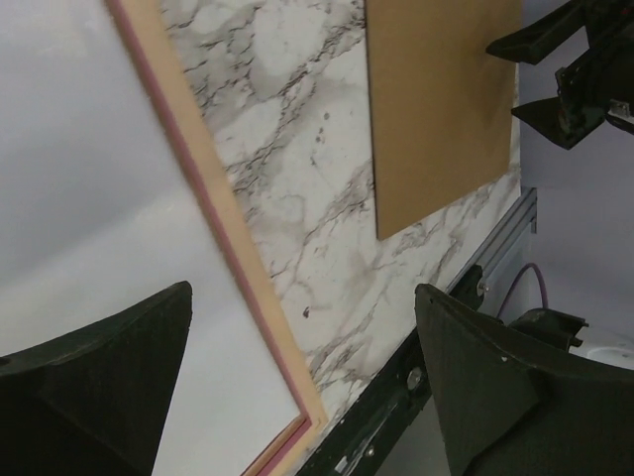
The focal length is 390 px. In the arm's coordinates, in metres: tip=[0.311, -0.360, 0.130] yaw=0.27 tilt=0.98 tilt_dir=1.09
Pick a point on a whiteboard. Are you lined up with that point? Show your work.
Whiteboard: at (104, 227)
Spot straight below the gripper: (170, 245)
Offset right in the picture ≈ -0.035 m
Offset up in the picture ≈ 0.015 m
Picture right, in the arm's axes = (cos(yaw), sin(yaw)) = (cos(0.27), sin(0.27)) = (0.964, 0.267)
Picture up, in the arm's axes = (-sin(yaw), cos(yaw)) = (-0.267, 0.964)
Move = offset right × picture right + offset up × picture up = -0.035 × (0.964, 0.267) + 0.015 × (-0.267, 0.964) = (-0.038, 0.005) m
Target = tip + move = (0.311, -0.360) + (-0.038, 0.005) = (0.273, -0.355) m
Length of the move = √((-0.038)² + 0.005²) = 0.038 m
Lined up (within 0.02 m)? 0.038 ≥ 0.02, so no
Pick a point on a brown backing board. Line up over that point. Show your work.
Brown backing board: at (441, 94)
Spot straight below the gripper: (170, 245)
Offset right in the picture ≈ 0.292 m
Offset up in the picture ≈ 0.112 m
Picture right, in the arm's axes = (cos(yaw), sin(yaw)) = (cos(0.27), sin(0.27)) = (0.964, 0.267)
Picture up, in the arm's axes = (-sin(yaw), cos(yaw)) = (-0.267, 0.964)
Move = offset right × picture right + offset up × picture up = 0.292 × (0.964, 0.267) + 0.112 × (-0.267, 0.964) = (0.252, 0.186) m
Target = tip + move = (0.311, -0.360) + (0.252, 0.186) = (0.563, -0.174) m
Length of the move = √(0.252² + 0.186²) = 0.313 m
Lined up before moving (within 0.02 m)? 0.313 ≥ 0.02, so no
